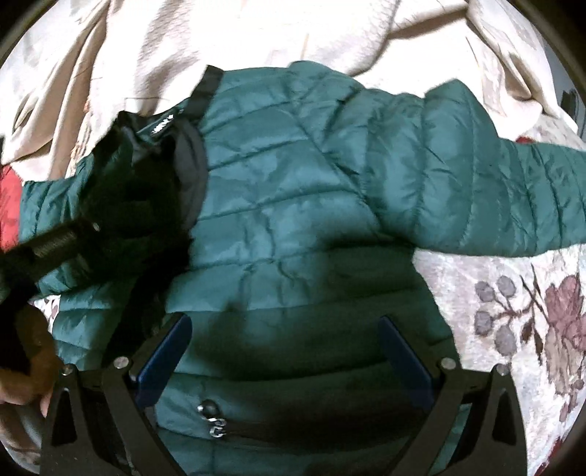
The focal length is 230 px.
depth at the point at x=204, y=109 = 8.3 inches.
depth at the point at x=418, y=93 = 8.1 inches.
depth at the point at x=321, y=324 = 5.0 inches.
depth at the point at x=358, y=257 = 6.1 inches.
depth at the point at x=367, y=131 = 6.0 inches.
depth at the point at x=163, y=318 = 6.0 inches.
